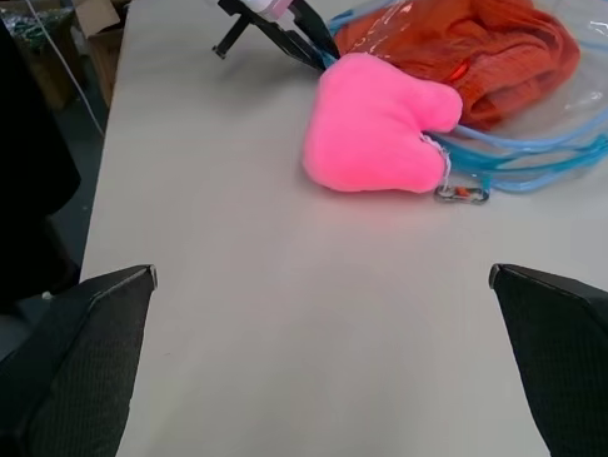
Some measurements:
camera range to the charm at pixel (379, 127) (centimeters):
30
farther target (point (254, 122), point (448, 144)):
point (254, 122)
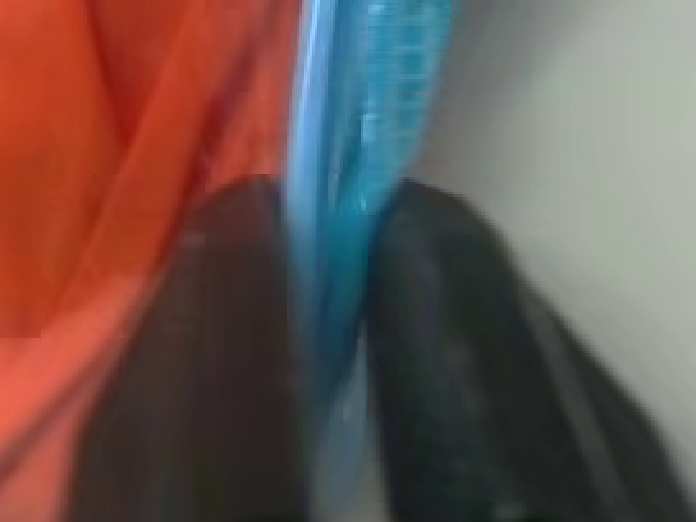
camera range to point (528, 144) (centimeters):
11
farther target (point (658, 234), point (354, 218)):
point (658, 234)
